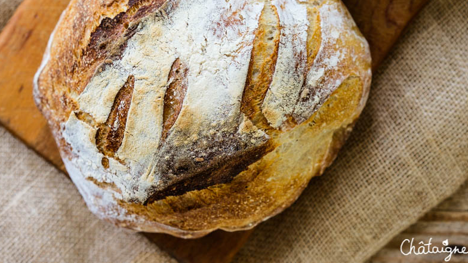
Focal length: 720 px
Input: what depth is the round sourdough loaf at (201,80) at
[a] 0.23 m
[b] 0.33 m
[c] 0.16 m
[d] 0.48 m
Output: d
